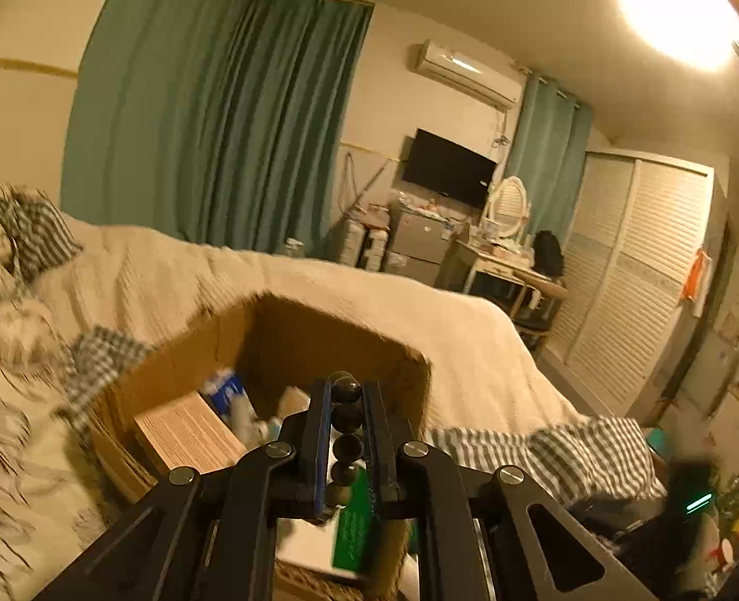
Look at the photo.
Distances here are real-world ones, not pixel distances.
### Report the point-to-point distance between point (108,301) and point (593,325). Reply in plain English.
That's roughly 2.86 metres.

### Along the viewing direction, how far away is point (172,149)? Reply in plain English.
Roughly 1.24 metres.

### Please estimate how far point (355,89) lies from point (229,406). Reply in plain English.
Around 2.39 metres, point to point.

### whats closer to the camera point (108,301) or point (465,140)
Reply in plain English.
Point (108,301) is closest.

